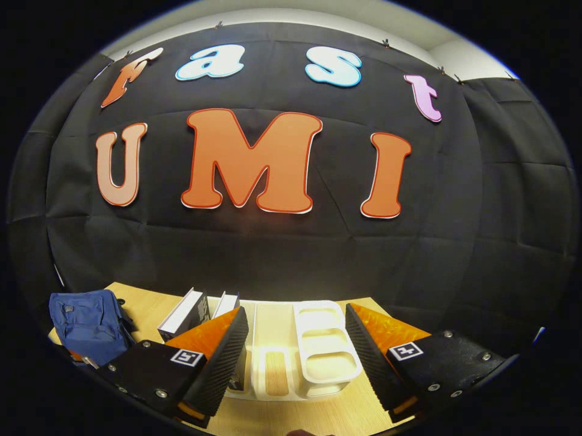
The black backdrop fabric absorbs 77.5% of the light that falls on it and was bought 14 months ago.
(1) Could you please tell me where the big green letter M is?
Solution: The big letter M is orange rather than green, and it is on the black backdrop between the U and the I.
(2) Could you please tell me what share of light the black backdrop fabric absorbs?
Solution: 77.5% of the light
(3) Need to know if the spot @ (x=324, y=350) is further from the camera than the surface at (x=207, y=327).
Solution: Yep
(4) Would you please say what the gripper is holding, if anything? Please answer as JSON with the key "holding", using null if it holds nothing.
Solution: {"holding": null}
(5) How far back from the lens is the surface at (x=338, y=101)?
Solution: 494 mm
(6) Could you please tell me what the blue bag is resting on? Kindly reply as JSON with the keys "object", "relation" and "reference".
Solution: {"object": "blue bag", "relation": "on", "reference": "light wooden table"}
